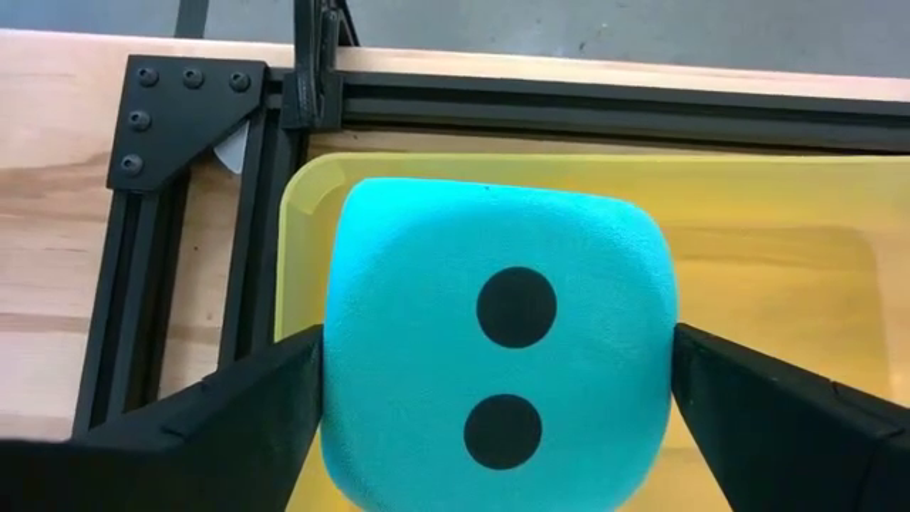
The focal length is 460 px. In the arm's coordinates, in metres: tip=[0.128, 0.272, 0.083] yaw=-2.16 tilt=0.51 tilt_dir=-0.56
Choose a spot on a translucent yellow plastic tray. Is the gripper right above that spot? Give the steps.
Translucent yellow plastic tray: at (796, 270)
Going straight down, the gripper lands at: (501, 340)
Gap right in the picture ≈ 0.141 m
Gap up in the picture ≈ 0.029 m
Picture right, in the arm's axes = (cos(yaw), sin(yaw)) = (cos(-2.16), sin(-2.16)) = (-0.556, -0.831)
Picture up, in the arm's axes = (-sin(yaw), cos(yaw)) = (0.831, -0.556)
Move = gap right × picture right + gap up × picture up = 0.141 × (-0.556, -0.831) + 0.029 × (0.831, -0.556) = (-0.054, -0.133) m
New position = tip + move = (0.128, 0.272) + (-0.054, -0.133) = (0.074, 0.139) m
Distance to move = √((-0.054)² + (-0.133)²) = 0.144 m
Lined up (within 0.02 m)? 0.144 ≥ 0.02, so no
